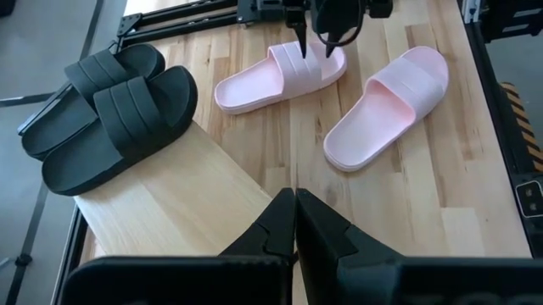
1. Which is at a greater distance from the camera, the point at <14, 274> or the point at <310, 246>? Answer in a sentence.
Ranking the point at <14, 274> and the point at <310, 246> by depth, the farther comes out as the point at <14, 274>.
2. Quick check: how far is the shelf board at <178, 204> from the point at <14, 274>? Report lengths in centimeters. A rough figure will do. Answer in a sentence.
Measured point to point, the shelf board at <178, 204> and the point at <14, 274> are 198 cm apart.
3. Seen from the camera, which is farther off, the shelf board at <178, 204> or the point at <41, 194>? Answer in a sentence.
Between the shelf board at <178, 204> and the point at <41, 194>, the more distant from the lens is the point at <41, 194>.
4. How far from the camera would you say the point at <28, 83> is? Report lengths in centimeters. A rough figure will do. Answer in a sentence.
The estimated depth of the point at <28, 83> from the camera is 221 cm.
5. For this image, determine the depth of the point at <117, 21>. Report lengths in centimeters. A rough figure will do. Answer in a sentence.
Along the camera's viewing axis, the point at <117, 21> is 219 cm out.
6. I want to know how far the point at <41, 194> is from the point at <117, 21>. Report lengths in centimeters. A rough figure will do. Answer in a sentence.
The real-world distance between the point at <41, 194> and the point at <117, 21> is approximately 142 cm.
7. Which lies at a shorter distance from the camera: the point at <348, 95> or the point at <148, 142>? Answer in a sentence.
Comparing the point at <348, 95> with the point at <148, 142>, the nearer to the camera is the point at <148, 142>.
